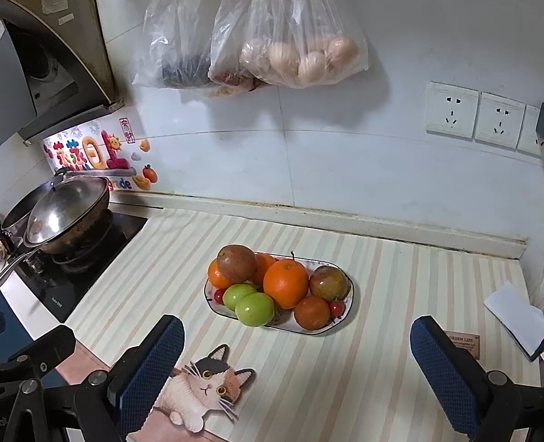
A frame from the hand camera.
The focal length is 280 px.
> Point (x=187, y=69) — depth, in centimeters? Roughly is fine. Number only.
39
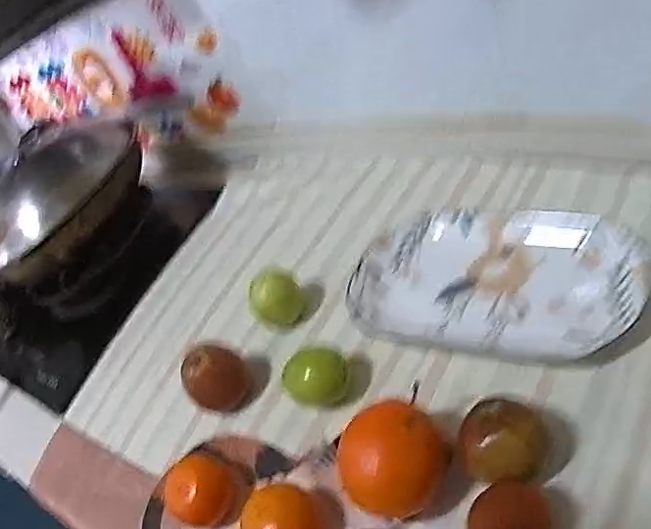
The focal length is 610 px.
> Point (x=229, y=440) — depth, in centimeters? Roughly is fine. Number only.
56
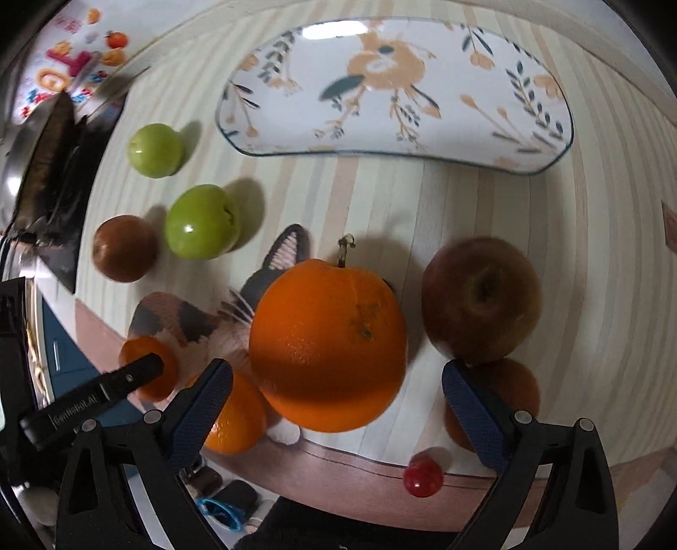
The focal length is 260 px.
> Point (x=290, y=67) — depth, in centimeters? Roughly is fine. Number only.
17
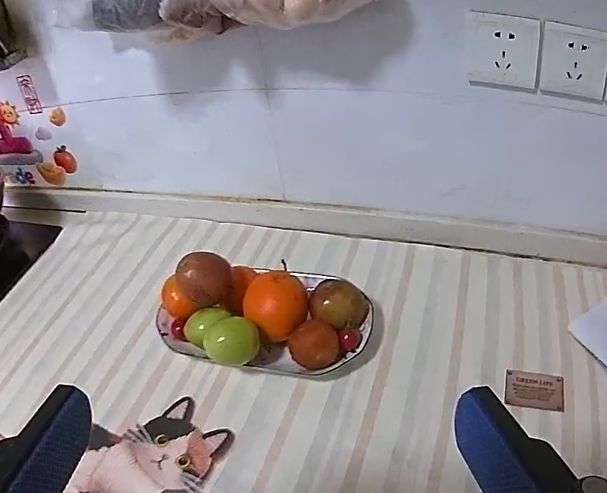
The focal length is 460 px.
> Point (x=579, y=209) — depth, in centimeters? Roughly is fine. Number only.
58
